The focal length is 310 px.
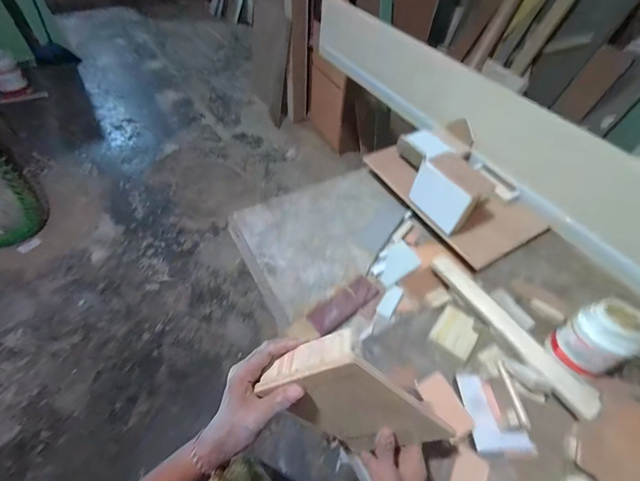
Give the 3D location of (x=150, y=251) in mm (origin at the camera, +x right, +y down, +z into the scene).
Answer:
(-980, 61, 1774)

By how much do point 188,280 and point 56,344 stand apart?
0.646 meters

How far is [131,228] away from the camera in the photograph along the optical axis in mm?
1882

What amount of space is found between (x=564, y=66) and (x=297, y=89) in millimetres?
1847

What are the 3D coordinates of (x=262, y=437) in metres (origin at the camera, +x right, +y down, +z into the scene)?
(-0.227, 0.772, 1.200)

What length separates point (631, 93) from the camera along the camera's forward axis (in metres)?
1.812

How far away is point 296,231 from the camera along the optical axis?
0.755 meters

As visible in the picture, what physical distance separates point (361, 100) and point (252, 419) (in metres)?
2.089

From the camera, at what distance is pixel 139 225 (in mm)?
1890

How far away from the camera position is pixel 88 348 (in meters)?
1.449

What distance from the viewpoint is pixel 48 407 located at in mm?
1304

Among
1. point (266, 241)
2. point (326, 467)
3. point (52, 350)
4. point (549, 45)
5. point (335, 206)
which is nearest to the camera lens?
point (266, 241)

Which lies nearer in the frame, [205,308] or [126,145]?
[205,308]

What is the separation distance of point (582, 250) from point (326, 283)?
59.6 centimetres

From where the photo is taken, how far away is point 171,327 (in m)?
1.507

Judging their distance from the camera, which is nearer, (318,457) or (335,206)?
(335,206)

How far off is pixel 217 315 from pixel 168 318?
24.7cm

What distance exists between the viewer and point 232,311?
1557 millimetres

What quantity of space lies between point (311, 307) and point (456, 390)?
288mm

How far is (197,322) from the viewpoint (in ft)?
4.959

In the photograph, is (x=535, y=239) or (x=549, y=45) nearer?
(x=535, y=239)

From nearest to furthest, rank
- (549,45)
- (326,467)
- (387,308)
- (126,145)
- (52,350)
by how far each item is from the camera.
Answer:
(387,308) → (326,467) → (52,350) → (549,45) → (126,145)

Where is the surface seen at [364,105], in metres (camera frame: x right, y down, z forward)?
(0.293, -0.893, 2.032)
